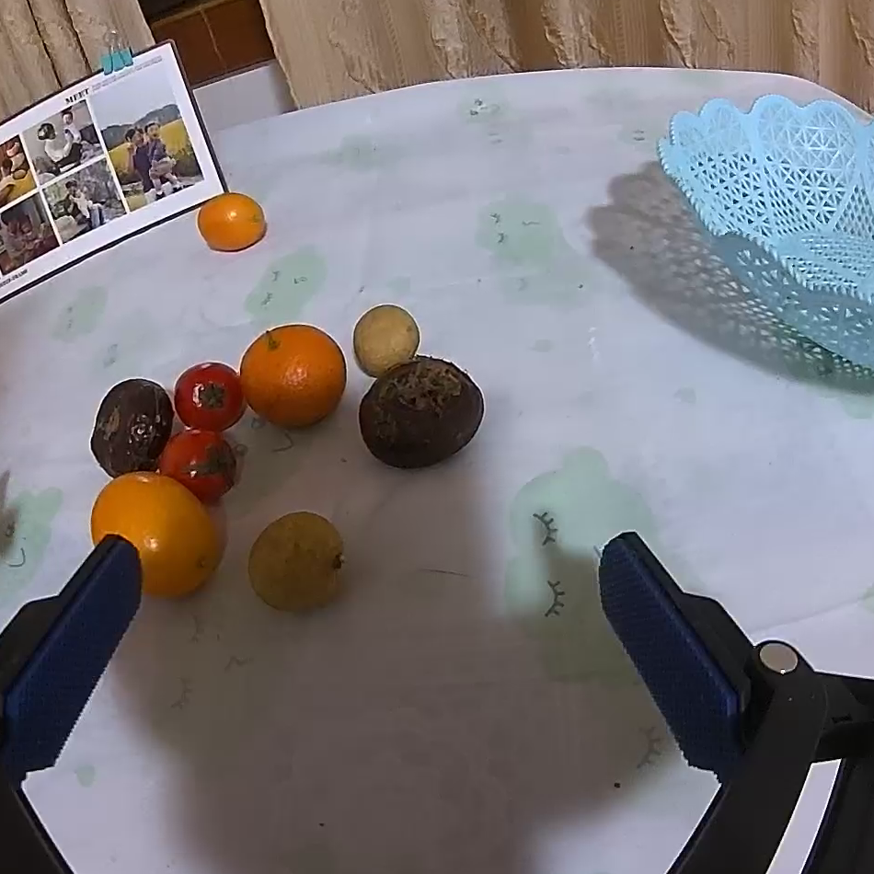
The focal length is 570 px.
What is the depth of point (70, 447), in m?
0.235
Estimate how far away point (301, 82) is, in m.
0.636
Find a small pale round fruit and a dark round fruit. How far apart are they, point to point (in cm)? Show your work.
Small pale round fruit: at (297, 552), depth ≈ 14.3 cm
Dark round fruit: at (419, 415), depth ≈ 17.2 cm
Gap across the image ≈ 4.9 cm
Depth gap = 17.2 − 14.3 = 2.9 cm
Total distance = √(gap across the image² + depth gap²) = √(4.9² + 2.9²) = 5.7 cm
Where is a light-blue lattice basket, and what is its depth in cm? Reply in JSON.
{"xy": [819, 220], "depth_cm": 21.7}
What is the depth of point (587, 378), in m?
0.189
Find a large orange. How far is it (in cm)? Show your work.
Location: (292, 370)
Edge pixels: (240, 376), (346, 376)
Apparent span = 346 − 240 = 106 px
True span ≈ 3.8 cm
Distance = focal length × true span ÷ apparent span = 570 × 3.8 ÷ 106 = 20.4 cm
